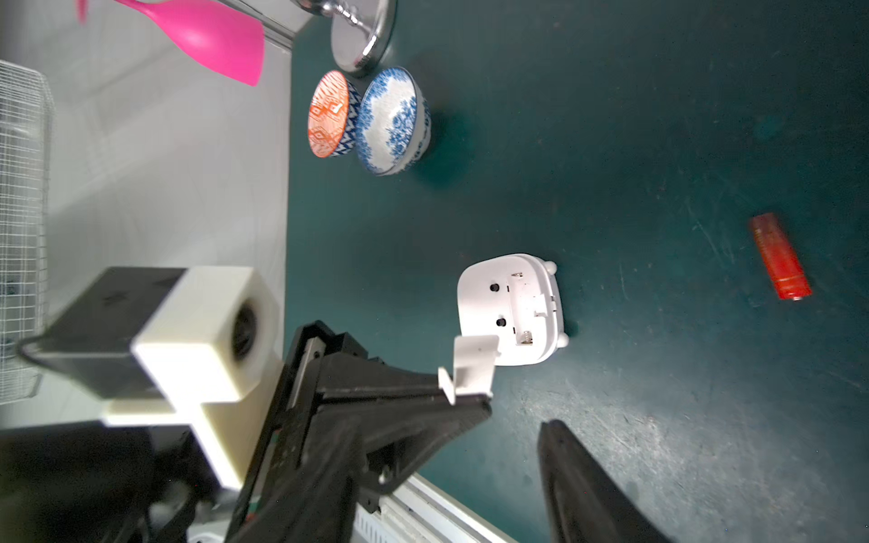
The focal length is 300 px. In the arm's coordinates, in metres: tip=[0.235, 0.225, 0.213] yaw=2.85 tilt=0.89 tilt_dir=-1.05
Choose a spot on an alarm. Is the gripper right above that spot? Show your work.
Alarm: pixel (507, 305)
Going straight down, the gripper lands at: (617, 355)
Gap right in the picture: about -0.076 m
Gap up in the picture: about 0.037 m
Picture right, in the arm's axes = (cos(yaw), sin(yaw)) = (cos(2.85), sin(2.85)) = (-0.958, 0.287)
Picture up, in the arm's axes = (-sin(yaw), cos(yaw)) = (-0.287, -0.958)
Move = gap right * picture right + gap up * picture up = -0.076 * (-0.958, 0.287) + 0.037 * (-0.287, -0.958) = (0.062, -0.057) m
Goal = tip + move = (0.235, 0.225) + (0.062, -0.057) = (0.297, 0.168) m
Distance to move = sqrt(0.062^2 + (-0.057)^2) = 0.084 m
Lined up (within 0.02 m)? 0.084 >= 0.02, so no
